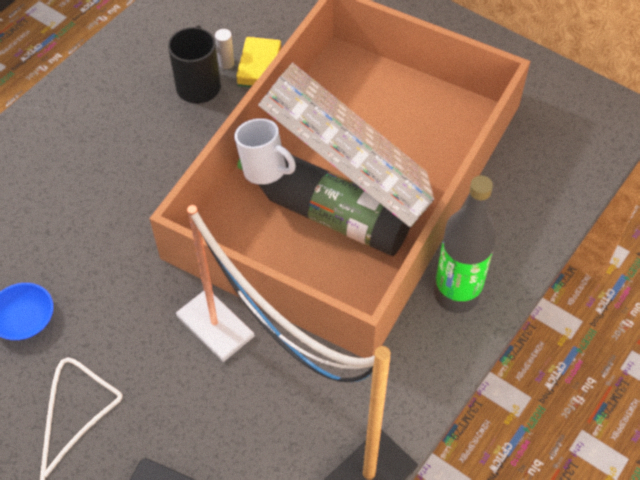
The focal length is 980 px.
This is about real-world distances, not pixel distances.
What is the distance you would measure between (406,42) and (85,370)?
834mm

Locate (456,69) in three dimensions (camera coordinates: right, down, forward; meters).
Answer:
(0.253, -0.316, 1.816)

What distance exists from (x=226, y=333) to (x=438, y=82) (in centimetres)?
65.5

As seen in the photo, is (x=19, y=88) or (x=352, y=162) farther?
(x=19, y=88)

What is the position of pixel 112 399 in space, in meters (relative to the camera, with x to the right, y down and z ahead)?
(-0.319, 0.245, 1.508)

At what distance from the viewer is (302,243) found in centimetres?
165.9

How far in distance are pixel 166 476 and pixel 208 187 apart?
50.0 cm

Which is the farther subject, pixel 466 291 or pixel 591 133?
pixel 591 133

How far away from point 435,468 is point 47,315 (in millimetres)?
928

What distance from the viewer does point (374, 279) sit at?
162.0cm

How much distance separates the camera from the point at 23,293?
1.598m

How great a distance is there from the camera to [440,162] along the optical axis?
175.1 centimetres

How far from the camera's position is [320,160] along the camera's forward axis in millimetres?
1755

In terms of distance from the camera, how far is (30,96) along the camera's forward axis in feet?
6.048

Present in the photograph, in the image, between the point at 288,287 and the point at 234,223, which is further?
the point at 234,223

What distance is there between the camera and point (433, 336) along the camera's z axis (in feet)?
5.135

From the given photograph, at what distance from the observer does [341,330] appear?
1508 mm

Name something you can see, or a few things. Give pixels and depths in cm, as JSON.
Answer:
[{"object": "cylinder", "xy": [224, 49], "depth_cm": 183.3}, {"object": "bottle", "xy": [466, 251], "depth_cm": 143.3}]
